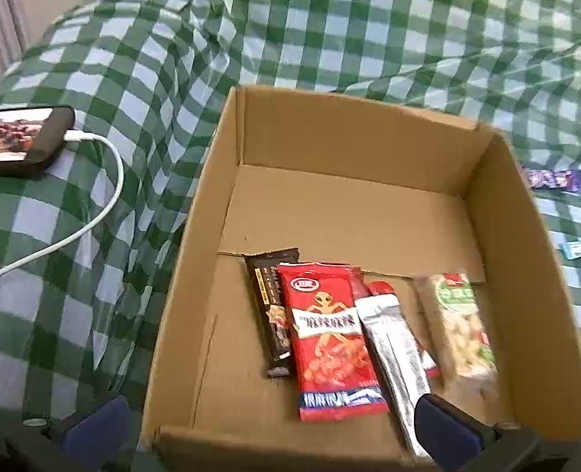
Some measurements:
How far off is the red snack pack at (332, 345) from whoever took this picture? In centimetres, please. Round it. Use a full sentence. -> From where the picture was taken, the red snack pack at (332, 345) is about 31 cm away.
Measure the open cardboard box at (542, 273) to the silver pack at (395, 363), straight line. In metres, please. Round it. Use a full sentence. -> The vector from the open cardboard box at (542, 273) to the silver pack at (395, 363) has a length of 0.14 m.
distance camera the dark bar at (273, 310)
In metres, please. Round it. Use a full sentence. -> The distance from the camera to the dark bar at (273, 310) is 0.33 m.
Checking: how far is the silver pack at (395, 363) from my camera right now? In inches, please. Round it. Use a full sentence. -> The camera is separated from the silver pack at (395, 363) by 12 in.
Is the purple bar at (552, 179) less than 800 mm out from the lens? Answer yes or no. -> yes
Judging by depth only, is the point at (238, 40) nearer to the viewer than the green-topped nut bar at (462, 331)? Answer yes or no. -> no
